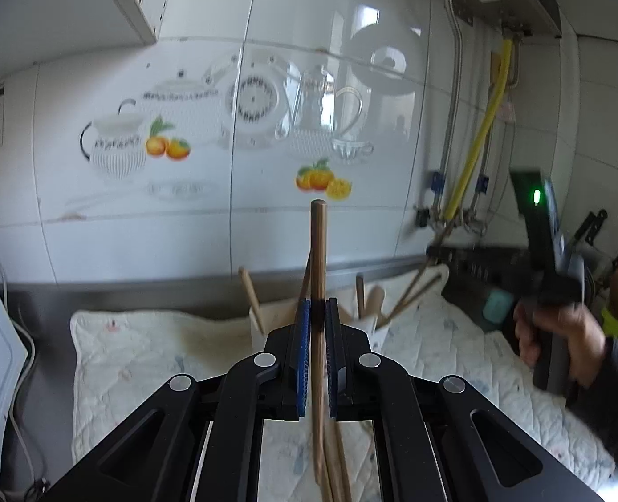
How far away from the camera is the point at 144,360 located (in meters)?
0.36

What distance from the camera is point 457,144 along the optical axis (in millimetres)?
497

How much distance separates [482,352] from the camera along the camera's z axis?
0.44 metres

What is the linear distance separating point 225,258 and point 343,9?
0.45 meters

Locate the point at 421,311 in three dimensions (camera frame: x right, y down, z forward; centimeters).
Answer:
(25.2, 14.0, 57.4)

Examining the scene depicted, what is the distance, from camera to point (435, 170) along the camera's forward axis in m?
0.51

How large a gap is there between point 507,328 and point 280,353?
676 millimetres

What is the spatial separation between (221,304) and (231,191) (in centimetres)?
18.2

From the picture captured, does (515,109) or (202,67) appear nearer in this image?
(202,67)

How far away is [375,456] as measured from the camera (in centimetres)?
27.3

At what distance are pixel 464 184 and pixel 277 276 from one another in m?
0.42

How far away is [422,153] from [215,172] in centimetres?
37.8

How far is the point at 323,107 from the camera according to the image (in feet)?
1.22

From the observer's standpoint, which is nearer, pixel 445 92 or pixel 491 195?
pixel 445 92

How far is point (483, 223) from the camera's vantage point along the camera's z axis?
0.52 m

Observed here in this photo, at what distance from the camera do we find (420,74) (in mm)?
398

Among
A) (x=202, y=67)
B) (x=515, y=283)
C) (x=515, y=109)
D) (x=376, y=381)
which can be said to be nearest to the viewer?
(x=376, y=381)

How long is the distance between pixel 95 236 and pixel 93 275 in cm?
7.0

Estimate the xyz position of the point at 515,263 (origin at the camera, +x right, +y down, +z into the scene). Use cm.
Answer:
(16.5, 1.3, 17.4)

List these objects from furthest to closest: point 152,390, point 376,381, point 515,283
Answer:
1. point 152,390
2. point 515,283
3. point 376,381

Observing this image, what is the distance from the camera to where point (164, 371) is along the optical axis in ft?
1.17

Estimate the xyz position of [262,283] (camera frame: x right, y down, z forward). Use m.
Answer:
(-0.076, 0.053, 0.443)

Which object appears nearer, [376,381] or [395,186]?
[376,381]
